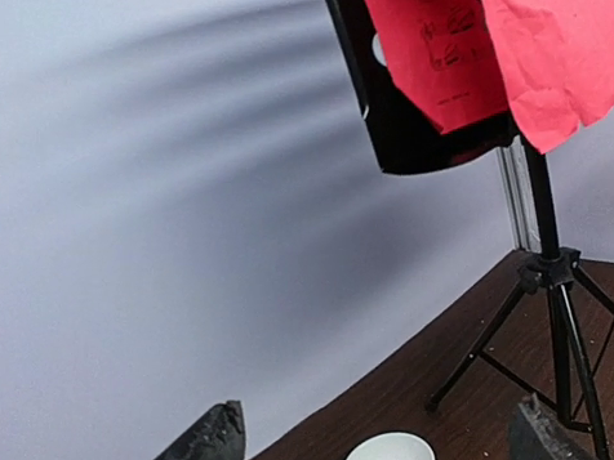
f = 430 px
1. Tell me the sideways distance I'd have to cover to line up with the red page at pixel (550, 50). Answer in a sentence.
The arm's lateral step to align the jaws with the red page at pixel (550, 50) is 0.084 metres right.
2. Homework: in the wrist camera image, how far above or below the gripper axis is the red page at pixel (550, 50)? Answer in a sentence.
To bring the jaws onto the red page at pixel (550, 50) vertically in the wrist view, the gripper should travel 0.075 metres up.
3. How far must the end effector move forward until its tips are level with the red page at pixel (550, 50)? Answer in a sentence.
The approach-axis offset between the TCP and the red page at pixel (550, 50) is 0.144 metres.
